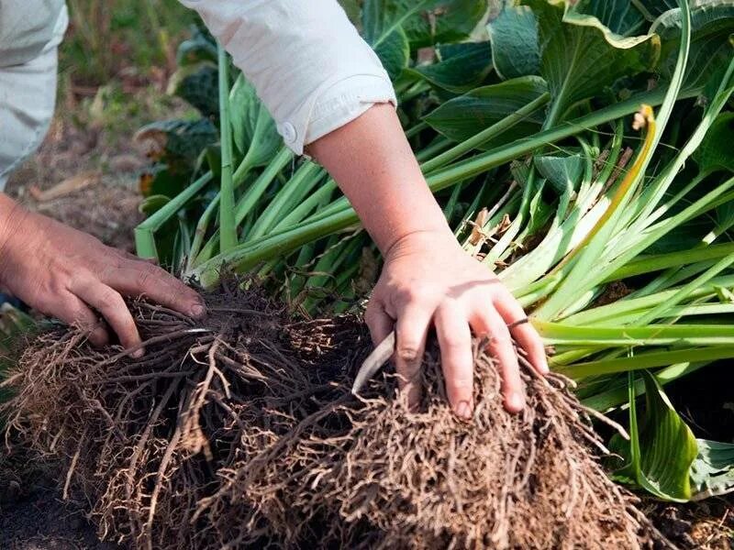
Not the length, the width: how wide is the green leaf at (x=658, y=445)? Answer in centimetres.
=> 7.7 centimetres
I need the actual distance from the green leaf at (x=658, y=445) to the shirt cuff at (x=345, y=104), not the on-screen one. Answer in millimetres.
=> 461 millimetres
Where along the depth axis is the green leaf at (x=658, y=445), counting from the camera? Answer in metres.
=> 1.376 metres
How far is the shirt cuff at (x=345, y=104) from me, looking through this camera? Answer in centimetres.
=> 131.0 centimetres
